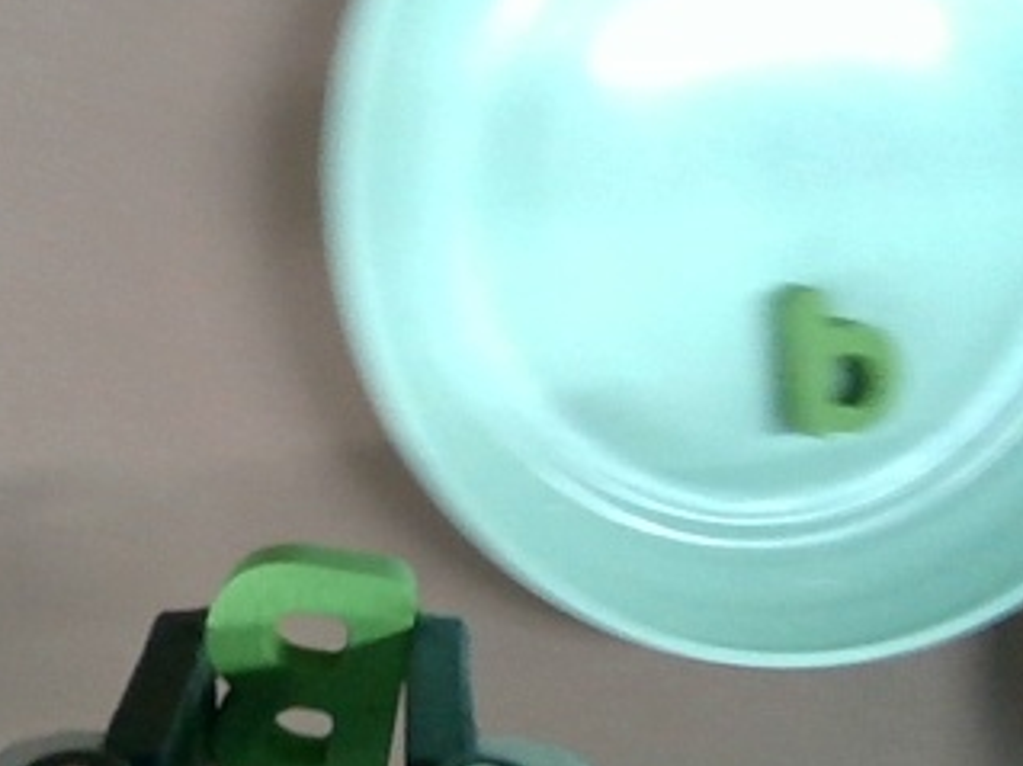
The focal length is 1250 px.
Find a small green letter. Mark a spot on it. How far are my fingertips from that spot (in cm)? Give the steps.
Where the fingertips would meet: pixel (307, 723), depth ≈ 16.4 cm
Small green letter: pixel (835, 366), depth ≈ 26.3 cm
Ahead = object depth − fingertip depth = 26.3 − 16.4 = 9.9 cm
Right of the fingertips ≈ 10.6 cm
Down from the fingertips ≈ -3.8 cm
Distance = √(ahead² + right² + down²) = √(9.9² + 10.6² + (-3.8)²) = 15.0 cm
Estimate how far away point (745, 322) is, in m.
0.26
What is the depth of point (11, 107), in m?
0.24
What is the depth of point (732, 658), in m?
0.24
